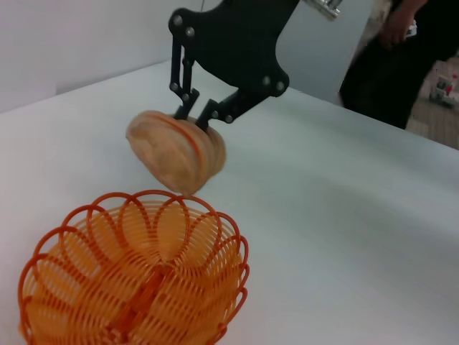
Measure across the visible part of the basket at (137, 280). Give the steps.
Real size ≈ 14.3 cm
Edges: (24, 267), (249, 267)
Size in pixels = 249 - 24 = 225 px
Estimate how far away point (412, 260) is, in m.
0.44
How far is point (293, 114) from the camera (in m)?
0.73
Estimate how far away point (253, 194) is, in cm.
47.8
